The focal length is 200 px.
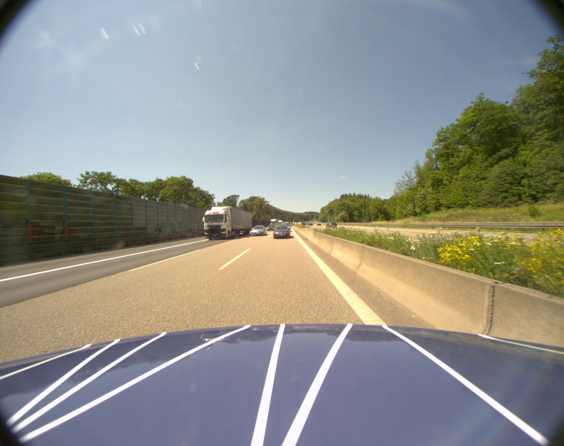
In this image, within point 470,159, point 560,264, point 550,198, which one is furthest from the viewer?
point 470,159

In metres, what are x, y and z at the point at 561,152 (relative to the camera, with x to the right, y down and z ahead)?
(29.13, -7.63, 20.75)

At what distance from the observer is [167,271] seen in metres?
7.59

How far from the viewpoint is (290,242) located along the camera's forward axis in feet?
55.3

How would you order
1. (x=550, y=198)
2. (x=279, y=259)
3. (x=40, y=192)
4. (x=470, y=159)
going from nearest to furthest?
1. (x=279, y=259)
2. (x=40, y=192)
3. (x=550, y=198)
4. (x=470, y=159)

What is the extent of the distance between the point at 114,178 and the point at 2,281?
2207 inches

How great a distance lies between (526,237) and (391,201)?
63658 mm

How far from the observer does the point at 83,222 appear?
50.3ft

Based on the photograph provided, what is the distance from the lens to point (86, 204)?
15585mm

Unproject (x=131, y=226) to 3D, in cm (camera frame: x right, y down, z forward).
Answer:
(-1531, 9, 2004)

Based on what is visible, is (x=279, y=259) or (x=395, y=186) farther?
(x=395, y=186)

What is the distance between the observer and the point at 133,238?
18544 mm

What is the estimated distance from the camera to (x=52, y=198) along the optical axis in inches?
528

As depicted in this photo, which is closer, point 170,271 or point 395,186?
point 170,271

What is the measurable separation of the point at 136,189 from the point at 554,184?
7713 cm

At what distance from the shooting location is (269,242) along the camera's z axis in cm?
1806

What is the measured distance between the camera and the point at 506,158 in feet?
96.5

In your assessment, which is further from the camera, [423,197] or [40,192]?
[423,197]

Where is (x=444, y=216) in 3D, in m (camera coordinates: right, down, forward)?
(24.90, -1.33, 30.63)

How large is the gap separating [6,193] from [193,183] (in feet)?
207

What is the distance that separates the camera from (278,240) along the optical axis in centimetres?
1948

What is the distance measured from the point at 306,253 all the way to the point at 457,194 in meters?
35.0

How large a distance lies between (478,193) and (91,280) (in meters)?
42.7
